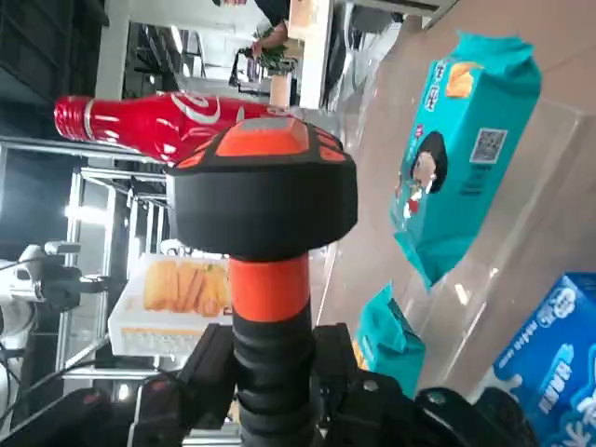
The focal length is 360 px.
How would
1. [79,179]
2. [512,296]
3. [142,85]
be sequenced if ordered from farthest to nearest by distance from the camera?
[142,85], [79,179], [512,296]

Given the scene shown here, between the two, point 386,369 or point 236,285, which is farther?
point 386,369

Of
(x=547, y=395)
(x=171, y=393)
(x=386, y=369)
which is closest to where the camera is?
(x=171, y=393)

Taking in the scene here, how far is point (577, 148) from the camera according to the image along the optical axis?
0.759 ft

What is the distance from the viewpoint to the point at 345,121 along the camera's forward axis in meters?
0.243

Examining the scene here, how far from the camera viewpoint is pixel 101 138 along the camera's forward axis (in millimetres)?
236

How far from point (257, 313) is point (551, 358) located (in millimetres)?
125

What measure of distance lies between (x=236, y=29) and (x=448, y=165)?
258.51 inches

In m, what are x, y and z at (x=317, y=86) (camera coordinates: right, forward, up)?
(0.055, 1.222, 0.480)

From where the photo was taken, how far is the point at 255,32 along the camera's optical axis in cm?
583.1

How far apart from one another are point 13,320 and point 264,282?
0.991m

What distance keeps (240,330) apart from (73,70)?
604.5 centimetres

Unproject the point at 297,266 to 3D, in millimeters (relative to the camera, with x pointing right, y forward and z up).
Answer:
(-1, 109, -12)

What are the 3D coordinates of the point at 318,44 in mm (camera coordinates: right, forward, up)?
(61, 1270, 649)

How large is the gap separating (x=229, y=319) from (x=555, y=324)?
0.220 meters

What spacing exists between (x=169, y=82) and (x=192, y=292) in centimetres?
672.3

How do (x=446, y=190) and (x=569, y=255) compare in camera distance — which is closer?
(x=446, y=190)

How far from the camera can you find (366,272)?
0.606m

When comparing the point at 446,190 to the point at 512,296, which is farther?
the point at 512,296

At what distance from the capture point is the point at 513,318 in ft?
0.905

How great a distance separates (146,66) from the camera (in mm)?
6042

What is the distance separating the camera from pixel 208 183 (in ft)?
0.287

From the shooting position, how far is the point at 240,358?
117 millimetres
